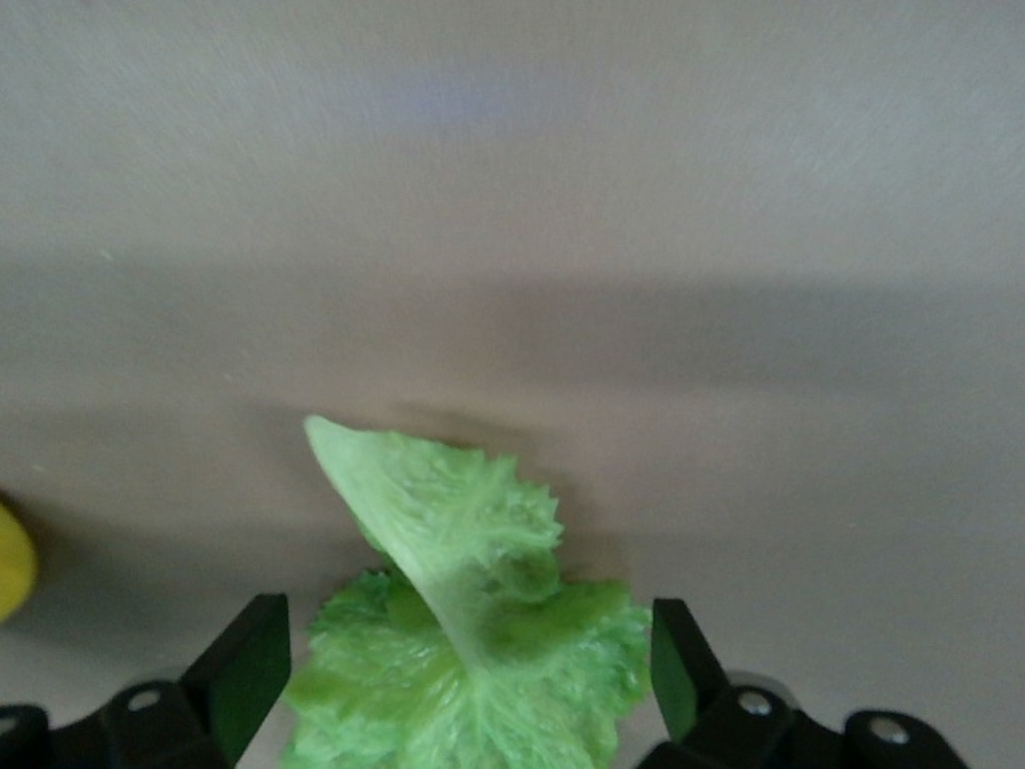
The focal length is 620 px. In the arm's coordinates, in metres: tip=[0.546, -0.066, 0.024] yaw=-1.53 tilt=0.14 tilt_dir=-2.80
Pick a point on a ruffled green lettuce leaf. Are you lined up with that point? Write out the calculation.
Ruffled green lettuce leaf: at (465, 643)
Spot straight below the gripper: (475, 612)
Offset right in the picture ≈ -0.003 m
Offset up in the picture ≈ -0.008 m
Picture right, in the arm's axes = (cos(yaw), sin(yaw)) = (cos(-1.53), sin(-1.53)) = (0.041, -0.999)
Picture up, in the arm's axes = (-sin(yaw), cos(yaw)) = (0.999, 0.041)
Move = offset right · picture right + offset up · picture up = -0.003 · (0.041, -0.999) + (-0.008) · (0.999, 0.041) = (-0.008, 0.003) m
Goal = tip + move = (0.546, -0.066) + (-0.008, 0.003) = (0.538, -0.063) m
Distance to move = √((-0.008)² + 0.003²) = 0.009 m
Lined up (within 0.02 m)? 0.009 < 0.02, so yes
